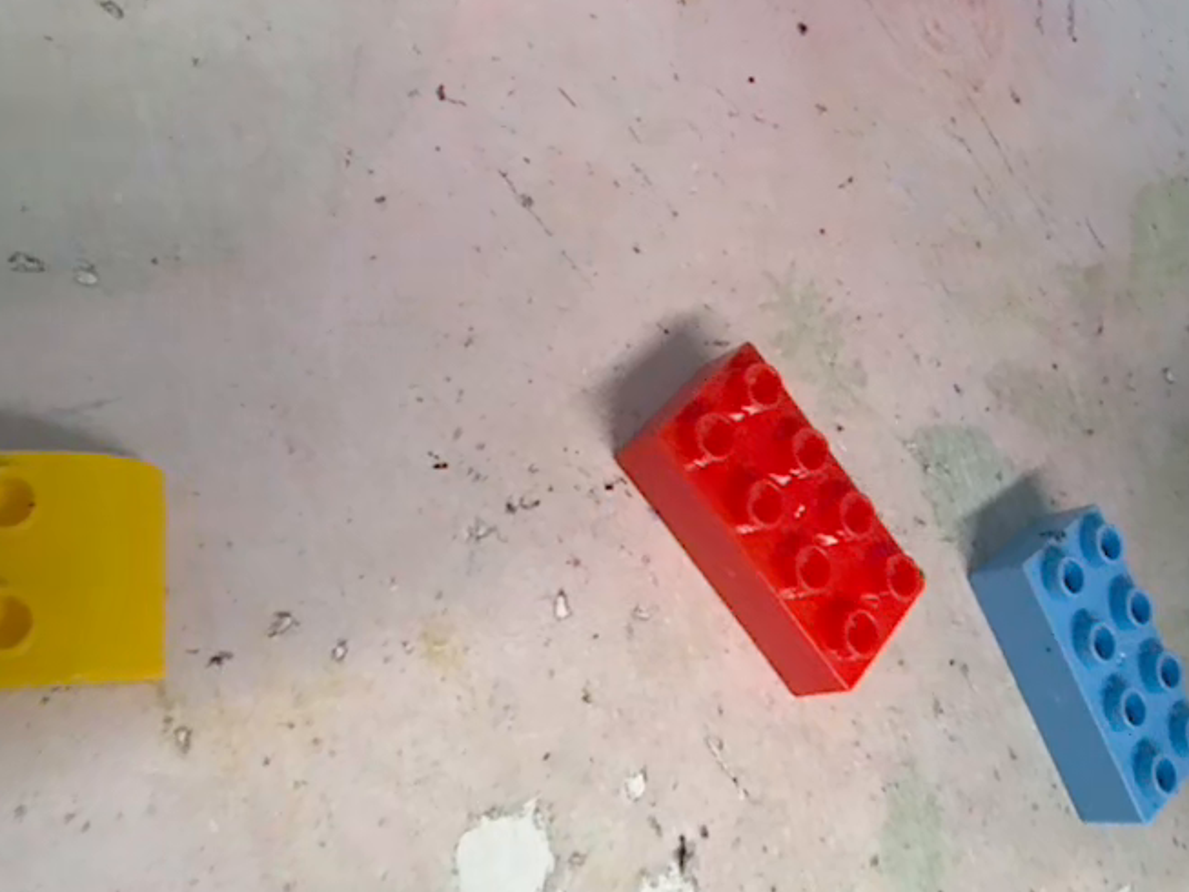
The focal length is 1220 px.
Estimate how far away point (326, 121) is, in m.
0.24
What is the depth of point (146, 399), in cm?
21.0
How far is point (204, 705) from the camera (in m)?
0.20
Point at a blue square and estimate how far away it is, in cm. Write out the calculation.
Pixel: (1067, 610)
Edge pixels: (1027, 703), (1161, 641)
Size in the image = sqrt((1161 - 1027)^2 + (703 - 641)^2) = 148 px
Actual size: about 3.6 cm
Distance from the camera = focal length * actual size / size in the image = 1220 * 3.6 / 148 = 29.7 cm
